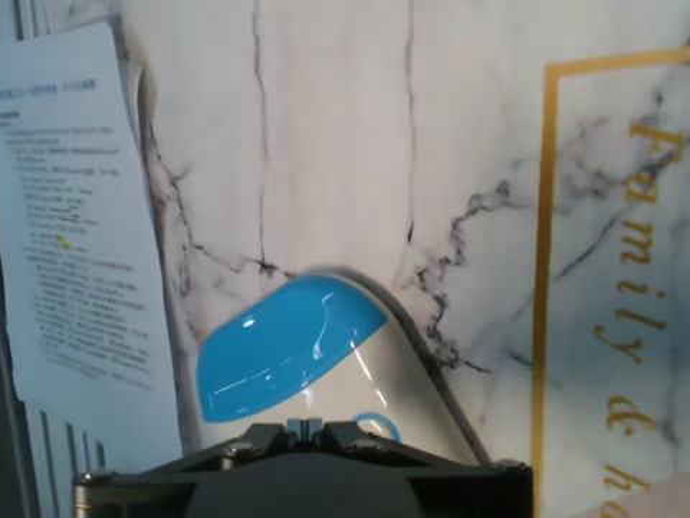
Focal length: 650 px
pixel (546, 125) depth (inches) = 10
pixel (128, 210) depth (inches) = 16
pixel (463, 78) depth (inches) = 11
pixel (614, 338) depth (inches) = 10
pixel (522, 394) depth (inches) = 12
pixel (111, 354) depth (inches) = 18
